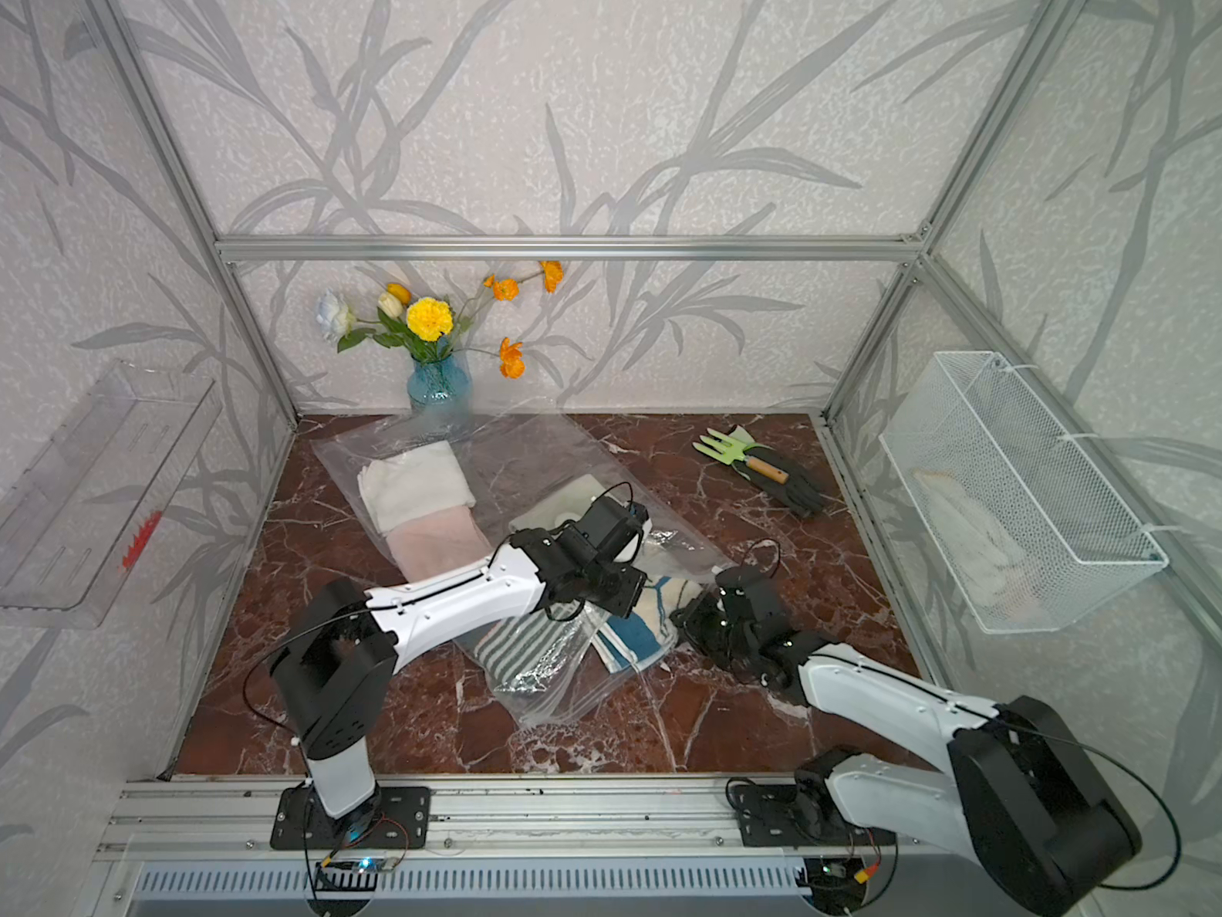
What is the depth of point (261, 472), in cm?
116.9
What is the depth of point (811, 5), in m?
0.732
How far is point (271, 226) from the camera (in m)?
0.949
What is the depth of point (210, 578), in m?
0.989
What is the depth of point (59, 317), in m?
0.681
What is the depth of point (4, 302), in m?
0.609
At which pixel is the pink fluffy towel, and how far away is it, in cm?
(440, 541), 100.6 cm
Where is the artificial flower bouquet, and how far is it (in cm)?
(427, 328), 92.2 cm
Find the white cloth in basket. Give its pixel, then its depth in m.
(998, 574), 0.739 m
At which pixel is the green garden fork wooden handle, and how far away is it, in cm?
(756, 465), 111.9 cm
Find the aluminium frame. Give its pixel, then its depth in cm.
(921, 258), 95.6 cm
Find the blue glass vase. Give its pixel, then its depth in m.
(434, 390), 1.128 m
